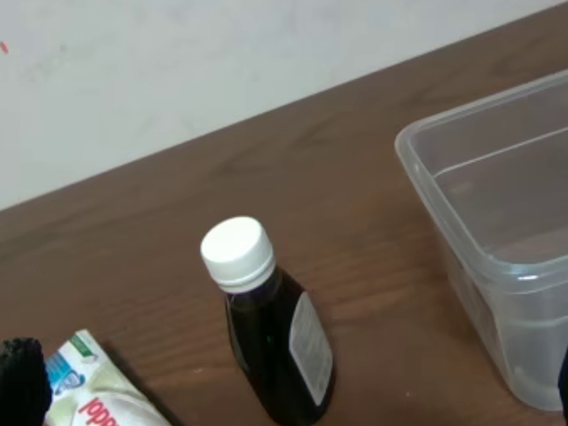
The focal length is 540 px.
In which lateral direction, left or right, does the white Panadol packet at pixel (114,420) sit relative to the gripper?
left

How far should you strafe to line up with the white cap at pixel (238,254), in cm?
left 2.2 centimeters

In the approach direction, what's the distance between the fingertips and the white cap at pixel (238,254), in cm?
around 12.3 centimeters

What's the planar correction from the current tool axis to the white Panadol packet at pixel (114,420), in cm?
left 9.1 centimeters, down 16.7 centimeters

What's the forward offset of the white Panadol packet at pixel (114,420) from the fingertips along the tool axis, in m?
around 0.123 meters

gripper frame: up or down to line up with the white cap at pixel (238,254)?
down

